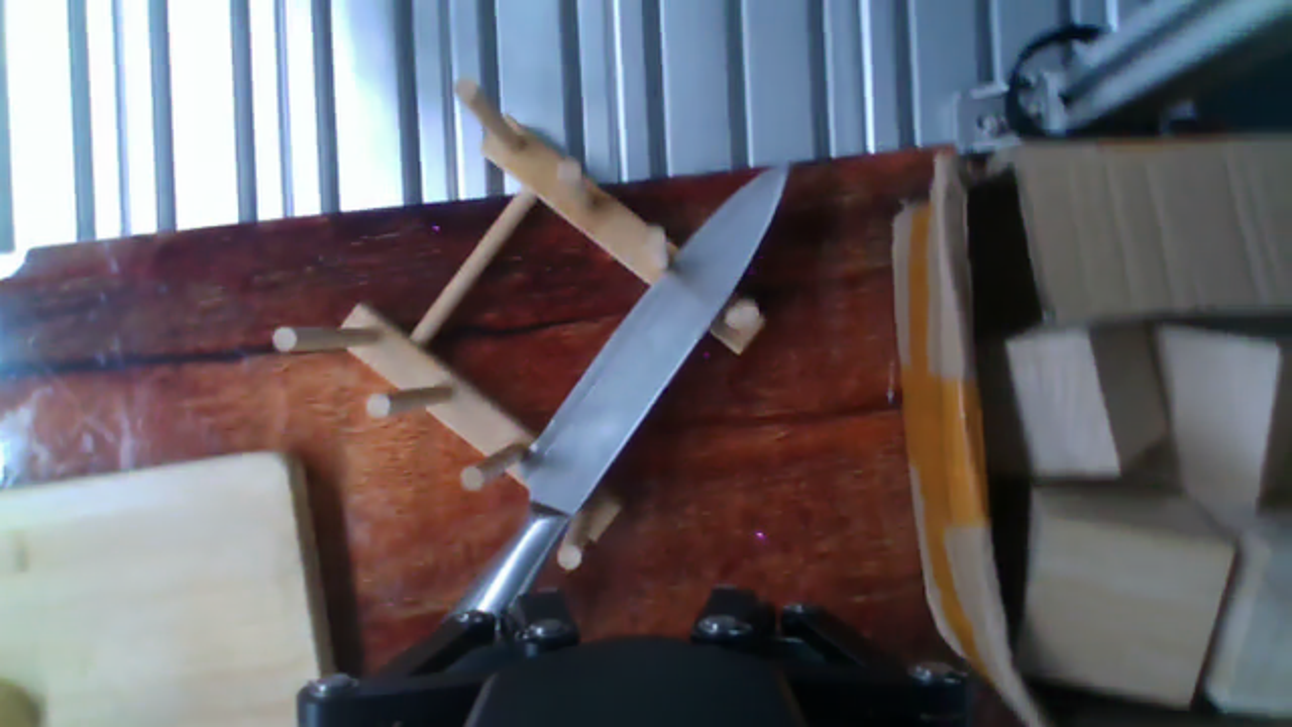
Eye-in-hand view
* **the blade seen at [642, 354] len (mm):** 187
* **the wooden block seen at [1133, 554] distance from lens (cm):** 30.4
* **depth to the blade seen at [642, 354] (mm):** 415
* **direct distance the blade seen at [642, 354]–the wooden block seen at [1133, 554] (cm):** 20.9
